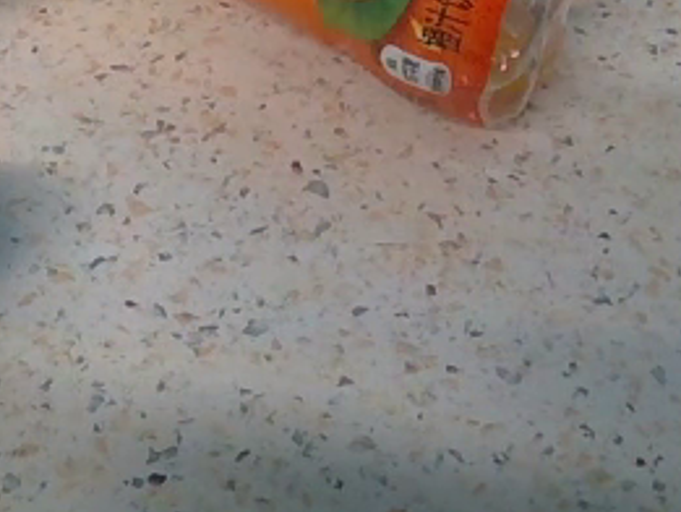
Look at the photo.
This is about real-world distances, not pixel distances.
Estimate the distance that separates the spot at pixel 549,508 and the spot at pixel 16,95. Roughly 138 mm
What is the depth separation between the spot at pixel 24,434 and the spot at pixel 549,265, the farther of the two? Roughly 30 mm
What's the z-distance of the spot at pixel 580,314 from the camera? Roughly 200 mm
So how far away from us is the spot at pixel 528,270 in this picture? Roughly 205 mm
is the spot at pixel 16,95 further away than 94 mm from cam Yes
Distance of the spot at pixel 549,265 relative to the spot at pixel 528,270? Roughly 5 mm
